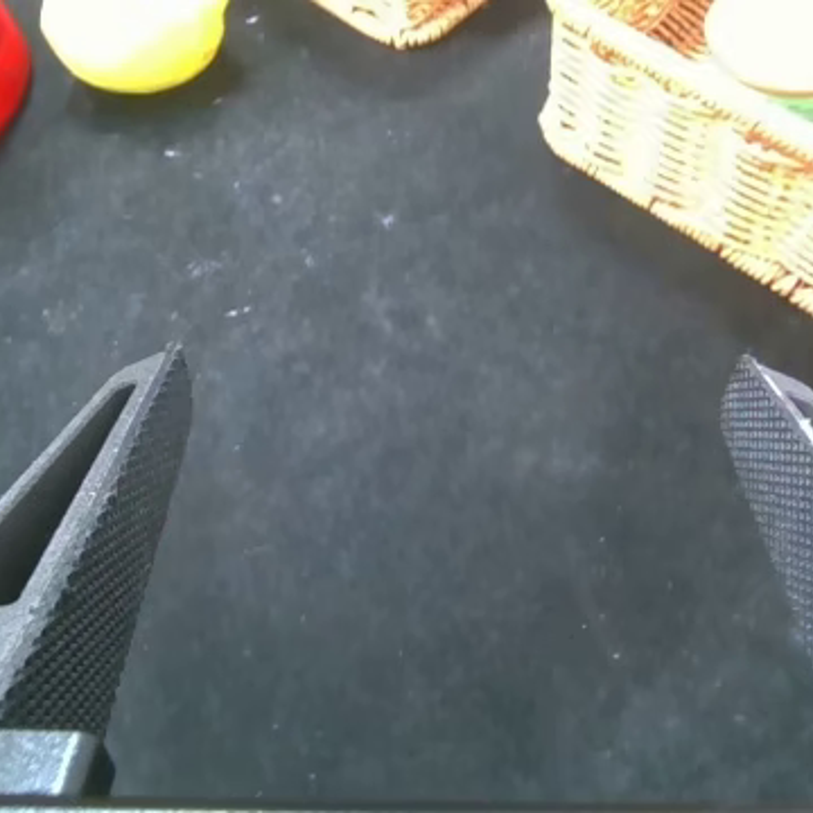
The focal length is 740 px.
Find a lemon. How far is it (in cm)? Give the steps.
Position in the image: (138, 46)
Opposite edges: (50, 47), (217, 47)
Apparent size = 217 - 50 = 167 px
Physical size ≈ 7.5 cm
Depth = focal length · physical size / apparent size = 740 · 7.5 / 167 = 33.2 cm
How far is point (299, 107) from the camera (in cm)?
34.7
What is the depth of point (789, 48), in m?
0.258
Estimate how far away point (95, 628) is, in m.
0.091
